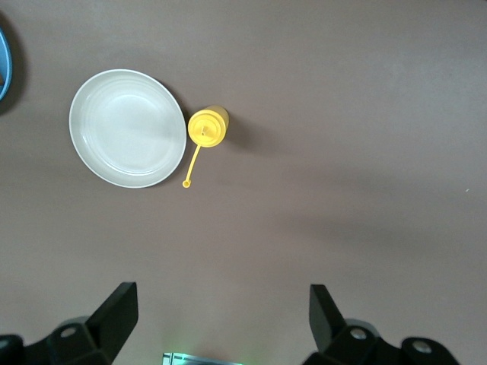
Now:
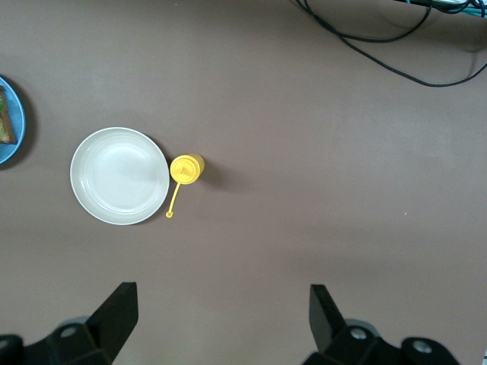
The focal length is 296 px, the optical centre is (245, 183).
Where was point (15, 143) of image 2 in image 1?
[2, 84]
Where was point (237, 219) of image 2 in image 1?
[265, 186]
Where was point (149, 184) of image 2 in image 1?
[162, 141]
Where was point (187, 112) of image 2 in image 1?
[209, 52]
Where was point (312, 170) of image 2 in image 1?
[360, 133]
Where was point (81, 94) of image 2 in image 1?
[77, 24]
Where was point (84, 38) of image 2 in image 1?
out of view
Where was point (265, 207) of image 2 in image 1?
[298, 175]
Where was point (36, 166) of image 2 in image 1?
[29, 114]
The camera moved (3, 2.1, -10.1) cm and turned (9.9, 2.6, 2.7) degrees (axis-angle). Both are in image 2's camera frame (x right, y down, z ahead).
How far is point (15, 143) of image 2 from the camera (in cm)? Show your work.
Same point in image 1: (2, 84)
Lens distortion: small
Corrected for the turn = (2, 84) rotated by (-9.9, -2.6, -2.7) degrees = (-14, 147)
Parallax in x = -14 - 15 = -29 px
Pixels from centre = -14 - 245 = -259 px
Depth = (focal length * move right - pixels from centre * move ahead) / parallax = (296 * 3 - (-259) * (-10.1)) / (-29) = (888 - 2615.9) / (-29) = -1727.9 / (-29) = 59.6 cm
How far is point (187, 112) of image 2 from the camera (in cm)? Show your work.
Same point in image 1: (209, 52)
Lens distortion: small
Corrected for the turn = (209, 52) rotated by (-9.9, -2.6, -2.7) degrees = (193, 111)
Parallax in x = 193 - 187 = 6 px, too small to triangulate
Depth by eye ~ 59.9 cm
